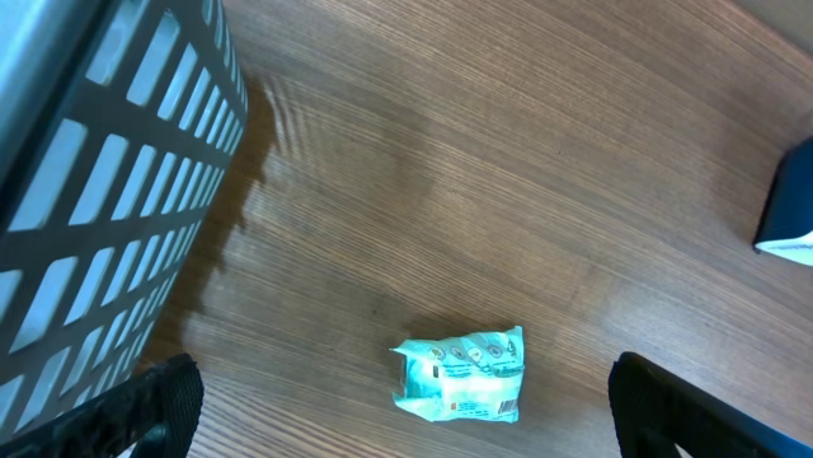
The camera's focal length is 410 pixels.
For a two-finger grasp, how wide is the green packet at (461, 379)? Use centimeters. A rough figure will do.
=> 6 centimeters
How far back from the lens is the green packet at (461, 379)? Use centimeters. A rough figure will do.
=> 31 centimeters
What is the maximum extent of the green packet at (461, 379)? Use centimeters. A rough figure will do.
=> 10 centimeters
